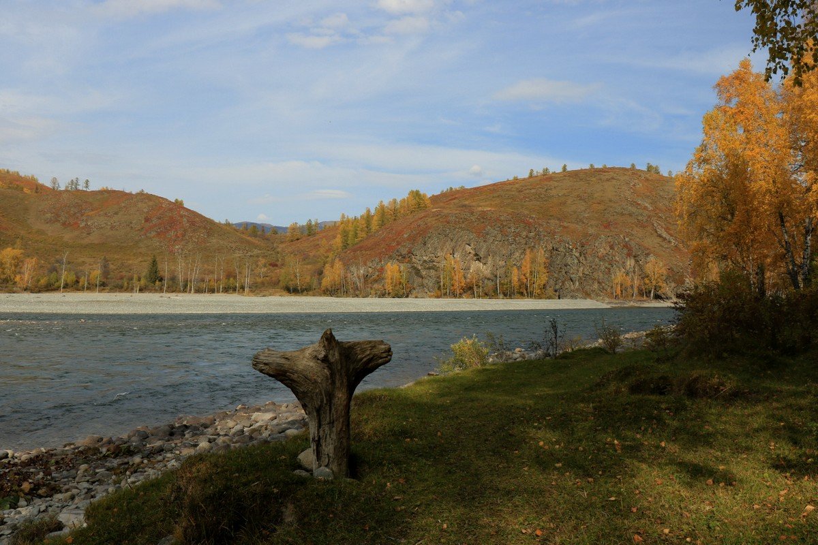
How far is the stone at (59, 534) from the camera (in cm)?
670.9
